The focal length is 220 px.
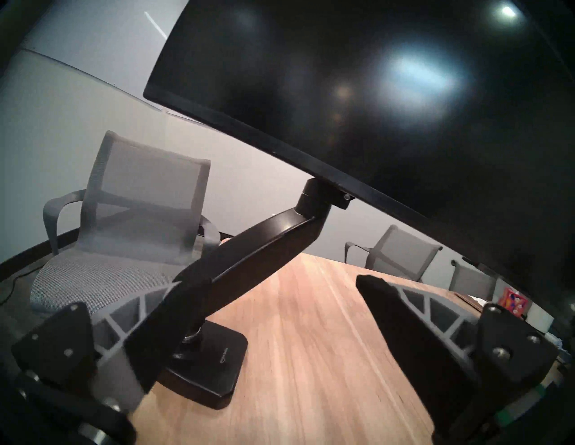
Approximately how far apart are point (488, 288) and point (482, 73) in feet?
5.013

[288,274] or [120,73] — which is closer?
[288,274]

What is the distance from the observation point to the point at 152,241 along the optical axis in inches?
34.46

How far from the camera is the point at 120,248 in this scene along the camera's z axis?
0.803 meters

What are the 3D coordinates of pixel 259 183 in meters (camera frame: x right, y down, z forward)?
(-0.298, -0.422, 2.423)

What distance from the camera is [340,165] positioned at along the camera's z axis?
193mm

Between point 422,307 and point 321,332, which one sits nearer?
point 422,307

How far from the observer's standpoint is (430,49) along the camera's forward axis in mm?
167

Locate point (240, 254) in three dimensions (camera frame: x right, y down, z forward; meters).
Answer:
(-0.047, 0.034, 0.222)

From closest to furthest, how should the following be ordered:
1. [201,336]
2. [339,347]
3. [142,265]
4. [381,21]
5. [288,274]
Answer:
[381,21]
[201,336]
[339,347]
[288,274]
[142,265]

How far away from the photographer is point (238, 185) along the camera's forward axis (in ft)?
7.859

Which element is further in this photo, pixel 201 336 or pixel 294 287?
pixel 294 287

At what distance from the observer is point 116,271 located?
26.08 inches

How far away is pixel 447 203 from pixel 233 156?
2.366 meters

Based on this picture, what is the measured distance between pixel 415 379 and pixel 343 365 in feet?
0.949

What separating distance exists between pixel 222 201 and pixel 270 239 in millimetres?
2284

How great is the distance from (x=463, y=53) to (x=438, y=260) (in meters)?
2.090

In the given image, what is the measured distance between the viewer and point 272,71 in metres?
0.177

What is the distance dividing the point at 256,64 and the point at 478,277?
1537 mm

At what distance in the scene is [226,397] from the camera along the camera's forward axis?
18.5 centimetres

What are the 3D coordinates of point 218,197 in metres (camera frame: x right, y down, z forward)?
(-0.749, -0.265, 2.387)

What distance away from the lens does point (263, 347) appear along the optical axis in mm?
290

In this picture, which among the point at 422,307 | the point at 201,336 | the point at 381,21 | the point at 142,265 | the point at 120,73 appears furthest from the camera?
the point at 120,73
